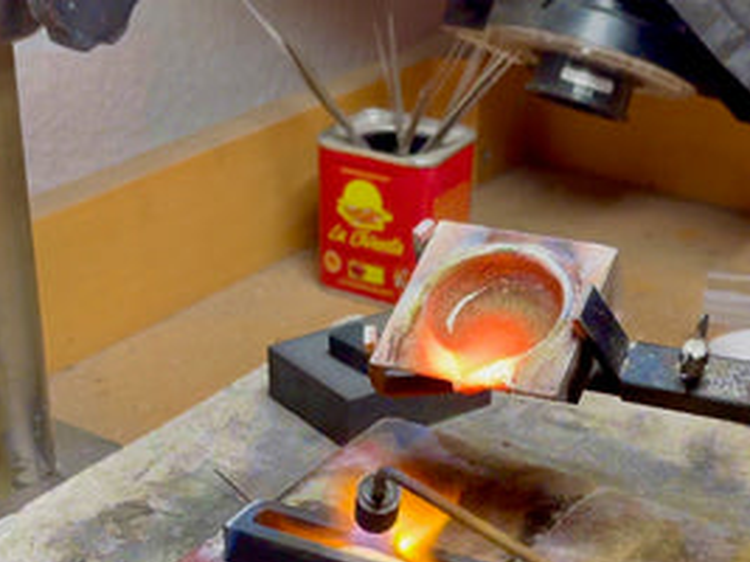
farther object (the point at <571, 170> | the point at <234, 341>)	the point at <571, 170>
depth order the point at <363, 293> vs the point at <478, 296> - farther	the point at <363, 293>
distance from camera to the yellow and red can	101.8 cm
